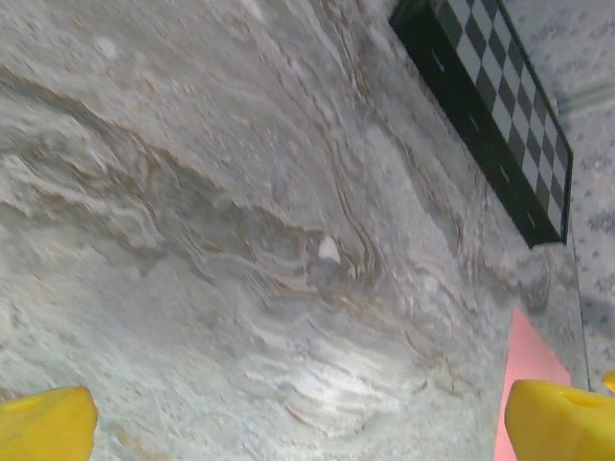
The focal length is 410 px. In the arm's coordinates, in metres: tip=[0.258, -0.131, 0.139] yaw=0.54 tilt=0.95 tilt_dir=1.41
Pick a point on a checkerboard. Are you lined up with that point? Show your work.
Checkerboard: pixel (471, 44)
Going straight down, the gripper lands at: (111, 375)
Error right in the picture ~ 0.306 m
Error up in the picture ~ 0.311 m
Picture right, in the arm's axes = (cos(yaw), sin(yaw)) = (cos(0.54), sin(0.54)) = (0.858, 0.514)
Picture up, in the arm's axes = (-sin(yaw), cos(yaw)) = (-0.514, 0.858)
Move = error right * picture right + error up * picture up = 0.306 * (0.858, 0.514) + 0.311 * (-0.514, 0.858) = (0.103, 0.424) m
New position = tip + move = (0.258, -0.131) + (0.103, 0.424) = (0.361, 0.293) m
Distance to move = sqrt(0.103**2 + 0.424**2) = 0.436 m
Lined up (within 0.02 m)? 0.436 >= 0.02, so no
